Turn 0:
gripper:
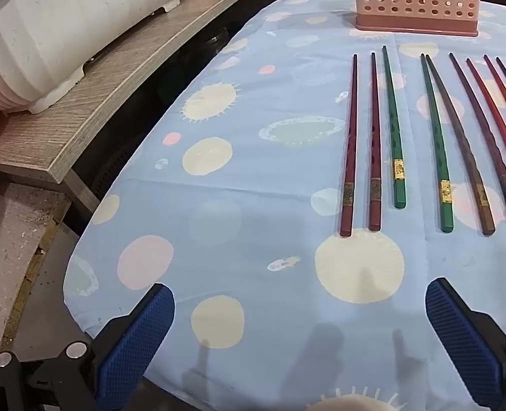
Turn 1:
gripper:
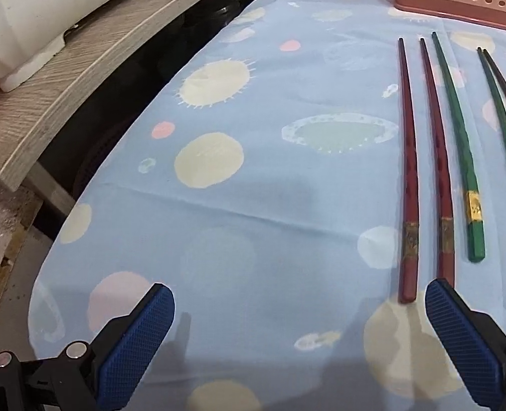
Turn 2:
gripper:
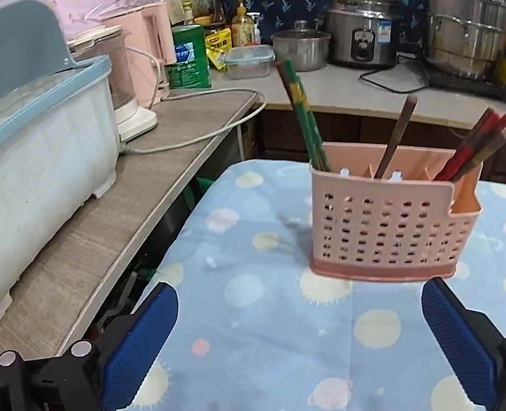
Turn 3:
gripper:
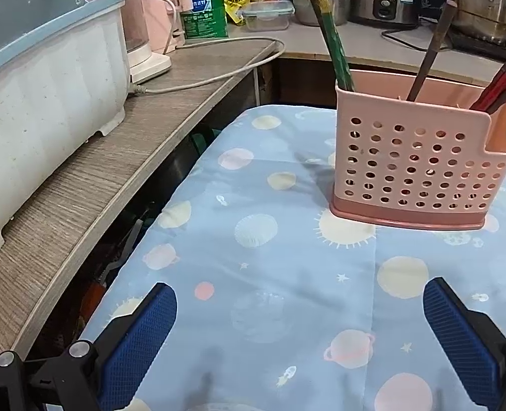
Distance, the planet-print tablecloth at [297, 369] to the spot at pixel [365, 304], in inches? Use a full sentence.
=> A string stretched from the planet-print tablecloth at [297, 369] to the spot at pixel [365, 304] would measure 3.3 inches.
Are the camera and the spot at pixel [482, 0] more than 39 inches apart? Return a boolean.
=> False
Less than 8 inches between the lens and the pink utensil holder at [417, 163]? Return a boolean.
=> False
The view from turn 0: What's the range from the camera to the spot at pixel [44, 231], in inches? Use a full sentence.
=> The spot at pixel [44, 231] is at a depth of 11.7 inches.
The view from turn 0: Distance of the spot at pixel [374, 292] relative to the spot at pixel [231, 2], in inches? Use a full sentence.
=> Measured in 3D, the distance from the spot at pixel [231, 2] to the spot at pixel [374, 292] is 18.7 inches.
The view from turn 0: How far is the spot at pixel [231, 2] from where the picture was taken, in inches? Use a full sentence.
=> Relative to the camera, the spot at pixel [231, 2] sits at a depth of 16.7 inches.
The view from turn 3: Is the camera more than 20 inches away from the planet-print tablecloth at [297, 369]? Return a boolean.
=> False
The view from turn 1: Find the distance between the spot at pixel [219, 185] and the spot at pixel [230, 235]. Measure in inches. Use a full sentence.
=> The vector from the spot at pixel [219, 185] to the spot at pixel [230, 235] has a length of 1.4 inches.
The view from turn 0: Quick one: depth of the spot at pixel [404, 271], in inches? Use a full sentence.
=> Measured from the camera, the spot at pixel [404, 271] is 6.4 inches away.
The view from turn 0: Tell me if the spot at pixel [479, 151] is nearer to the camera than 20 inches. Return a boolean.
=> True
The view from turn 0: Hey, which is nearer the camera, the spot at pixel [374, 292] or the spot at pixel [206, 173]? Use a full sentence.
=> The spot at pixel [374, 292] and the spot at pixel [206, 173] differ in depth, and the closer of them is the spot at pixel [374, 292].
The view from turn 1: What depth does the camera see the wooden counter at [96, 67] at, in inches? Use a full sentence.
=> The camera is separated from the wooden counter at [96, 67] by 7.8 inches.
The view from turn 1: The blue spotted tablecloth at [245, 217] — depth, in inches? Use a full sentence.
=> Relative to the camera, the blue spotted tablecloth at [245, 217] sits at a depth of 6.6 inches.
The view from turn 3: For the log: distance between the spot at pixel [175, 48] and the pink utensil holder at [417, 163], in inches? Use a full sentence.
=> The pink utensil holder at [417, 163] lies at a distance from the spot at pixel [175, 48] of about 24.7 inches.
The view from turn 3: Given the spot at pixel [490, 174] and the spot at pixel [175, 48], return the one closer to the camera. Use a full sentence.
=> Between the spot at pixel [490, 174] and the spot at pixel [175, 48], the one that comes first in depth is the spot at pixel [490, 174].
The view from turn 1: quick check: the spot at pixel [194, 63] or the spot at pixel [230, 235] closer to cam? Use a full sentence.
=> Of the spot at pixel [194, 63] and the spot at pixel [230, 235], nearest the camera position is the spot at pixel [230, 235].
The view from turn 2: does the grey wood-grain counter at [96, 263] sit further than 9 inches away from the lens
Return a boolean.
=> True
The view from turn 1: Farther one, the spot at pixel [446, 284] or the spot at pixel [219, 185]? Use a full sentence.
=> Given the spot at pixel [446, 284] and the spot at pixel [219, 185], the farther one from the lens is the spot at pixel [219, 185].
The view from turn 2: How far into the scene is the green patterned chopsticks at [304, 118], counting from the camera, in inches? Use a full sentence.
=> The depth at the green patterned chopsticks at [304, 118] is 10.0 inches.
